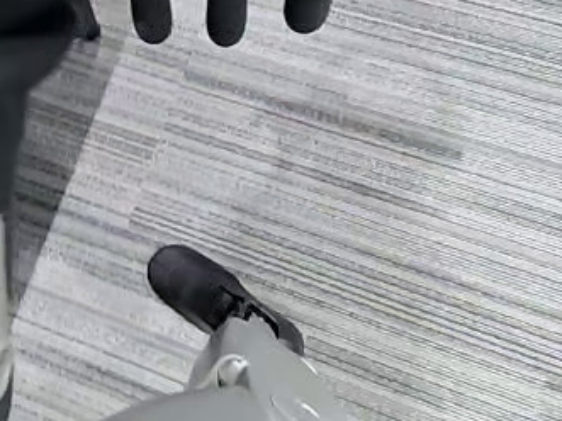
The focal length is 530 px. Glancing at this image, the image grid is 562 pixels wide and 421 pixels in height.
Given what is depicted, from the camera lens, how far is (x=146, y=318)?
57.6cm

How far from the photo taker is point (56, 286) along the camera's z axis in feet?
1.877

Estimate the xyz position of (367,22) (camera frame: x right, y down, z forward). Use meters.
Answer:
(0.098, -0.217, 0.630)

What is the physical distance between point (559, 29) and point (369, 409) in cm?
45.8

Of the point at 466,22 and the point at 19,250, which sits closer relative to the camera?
the point at 19,250

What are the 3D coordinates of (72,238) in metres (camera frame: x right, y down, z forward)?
(-0.234, 0.033, 0.579)

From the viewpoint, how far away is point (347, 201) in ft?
1.986

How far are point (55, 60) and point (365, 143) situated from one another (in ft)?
1.850

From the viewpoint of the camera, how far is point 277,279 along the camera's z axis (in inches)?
23.26

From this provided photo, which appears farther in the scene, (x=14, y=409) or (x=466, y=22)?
(x=466, y=22)

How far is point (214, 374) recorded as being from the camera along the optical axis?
308 millimetres

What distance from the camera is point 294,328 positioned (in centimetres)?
57.3

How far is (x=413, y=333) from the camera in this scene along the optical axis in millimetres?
595

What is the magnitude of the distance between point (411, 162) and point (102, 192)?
34.2 cm

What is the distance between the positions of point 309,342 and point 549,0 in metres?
0.462

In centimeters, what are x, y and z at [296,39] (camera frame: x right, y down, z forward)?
(1.7, -19.9, 62.2)

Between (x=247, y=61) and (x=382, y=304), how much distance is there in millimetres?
303

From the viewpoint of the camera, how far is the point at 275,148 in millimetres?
606

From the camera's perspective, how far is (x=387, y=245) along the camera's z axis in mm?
603

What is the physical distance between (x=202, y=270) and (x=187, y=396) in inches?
13.98
